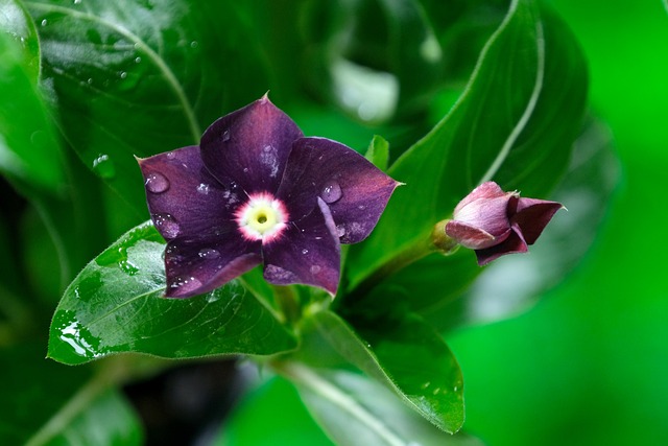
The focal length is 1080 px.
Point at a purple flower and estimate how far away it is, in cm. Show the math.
Pixel: (260, 203)
Edge pixels: (151, 213), (396, 186)
Apparent size = sqrt((396 - 151)**2 + (213 - 186)**2) = 246 px
Physical size ~ 3.9 cm
Depth = focal length * physical size / apparent size = 1080 * 3.9 / 246 = 17.1 cm
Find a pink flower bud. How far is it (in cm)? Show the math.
Pixel: (499, 221)
Edge pixels: (446, 229), (563, 206)
Apparent size = sqrt((563 - 446)**2 + (229 - 206)**2) = 119 px
Physical size ~ 1.9 cm
Depth = focal length * physical size / apparent size = 1080 * 1.9 / 119 = 17.2 cm
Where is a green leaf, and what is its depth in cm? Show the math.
Pixel: (152, 317)
Edge pixels: (63, 300), (292, 335)
Apparent size = sqrt((292 - 63)**2 + (335 - 300)**2) = 232 px
Physical size ~ 3.8 cm
Depth = focal length * physical size / apparent size = 1080 * 3.8 / 232 = 17.7 cm
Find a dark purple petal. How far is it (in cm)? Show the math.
Pixel: (335, 186)
Edge pixels: (288, 158), (381, 212)
Apparent size = sqrt((381 - 288)**2 + (212 - 158)**2) = 108 px
Physical size ~ 1.7 cm
Depth = focal length * physical size / apparent size = 1080 * 1.7 / 108 = 17.0 cm
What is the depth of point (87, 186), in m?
0.234
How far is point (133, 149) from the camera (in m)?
0.204
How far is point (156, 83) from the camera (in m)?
0.205
